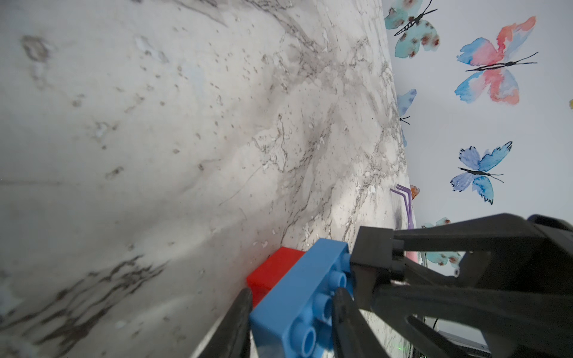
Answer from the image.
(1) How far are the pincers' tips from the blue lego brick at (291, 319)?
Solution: Around 2.1 centimetres to the blue lego brick at (291, 319).
